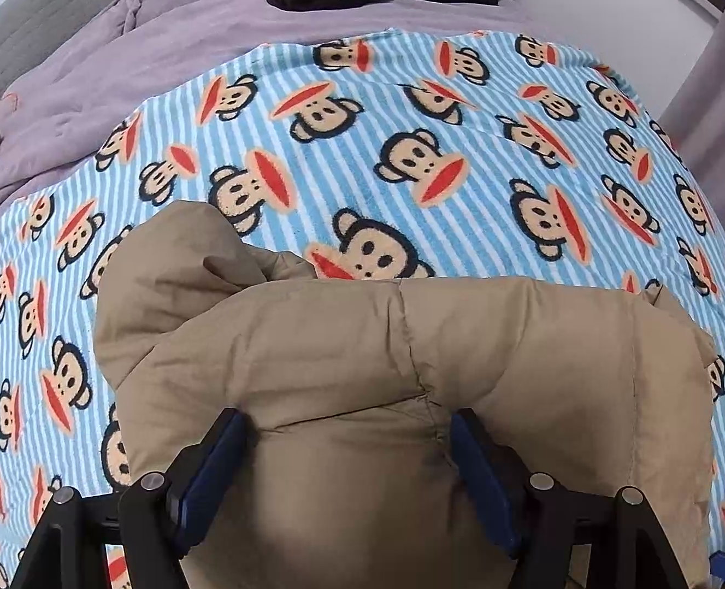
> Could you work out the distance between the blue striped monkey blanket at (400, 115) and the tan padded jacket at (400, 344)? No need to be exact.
26cm
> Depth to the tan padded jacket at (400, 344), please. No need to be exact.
12cm
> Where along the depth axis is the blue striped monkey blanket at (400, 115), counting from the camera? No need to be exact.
29cm
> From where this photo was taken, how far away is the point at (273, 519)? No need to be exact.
9cm
